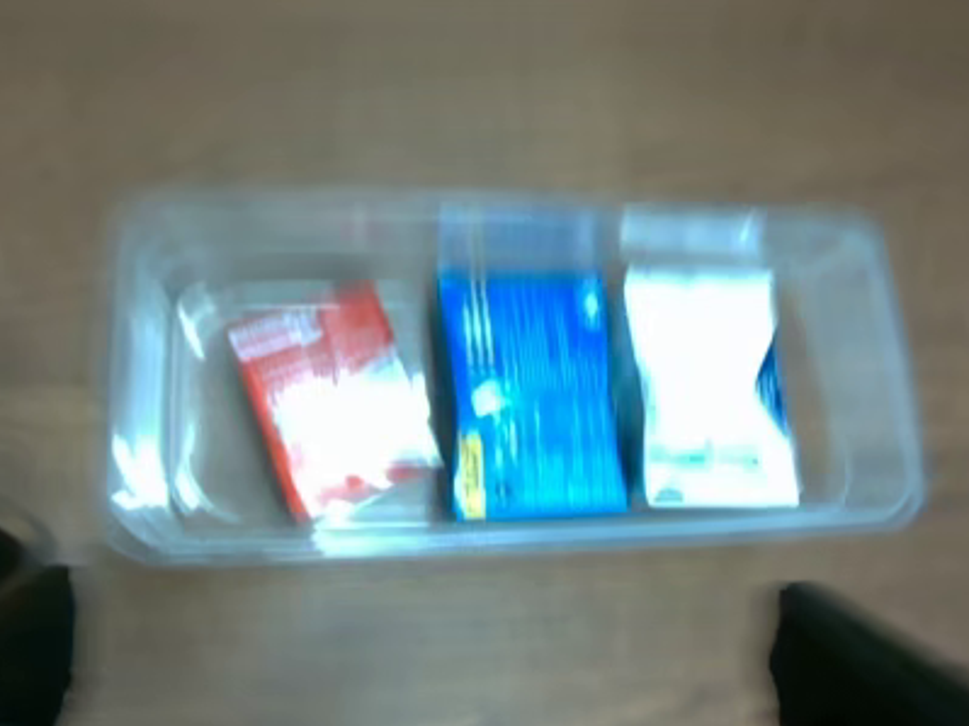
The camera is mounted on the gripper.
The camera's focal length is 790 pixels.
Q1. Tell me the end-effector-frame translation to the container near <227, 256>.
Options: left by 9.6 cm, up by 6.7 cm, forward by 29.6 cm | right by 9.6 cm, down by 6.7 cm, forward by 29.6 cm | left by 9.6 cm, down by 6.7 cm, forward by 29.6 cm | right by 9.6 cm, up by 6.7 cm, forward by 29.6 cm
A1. left by 9.6 cm, down by 6.7 cm, forward by 29.6 cm

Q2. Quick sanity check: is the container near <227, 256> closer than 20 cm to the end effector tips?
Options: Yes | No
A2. No

